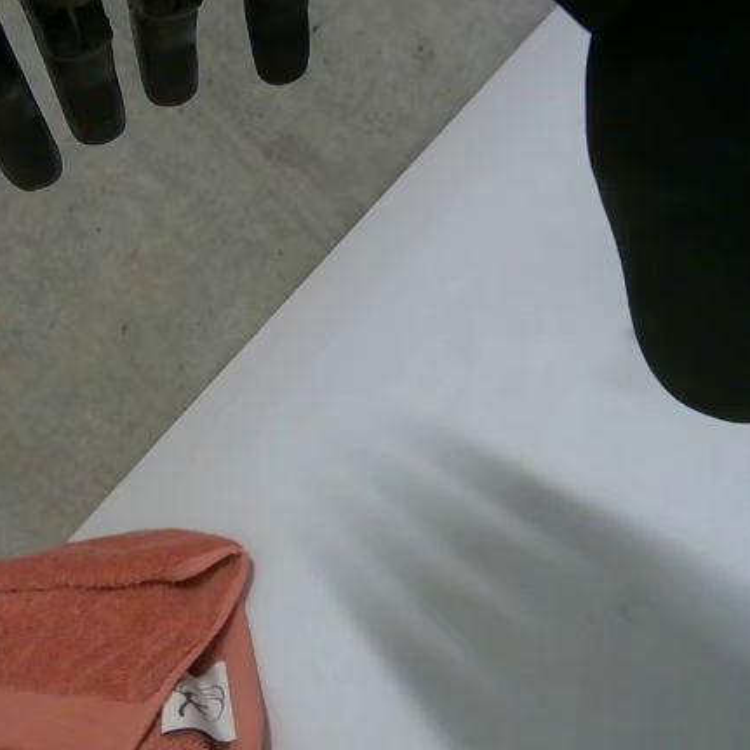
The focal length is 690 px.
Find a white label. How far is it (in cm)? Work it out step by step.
Position in the image: (202, 707)
Opposite edges: (166, 703), (230, 703)
Apparent size = 230 - 166 = 64 px
Physical size ~ 2.8 cm
Distance = focal length * physical size / apparent size = 690 * 2.8 / 64 = 30.2 cm
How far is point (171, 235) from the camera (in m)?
0.660
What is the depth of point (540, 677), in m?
0.214
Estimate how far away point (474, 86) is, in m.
0.738
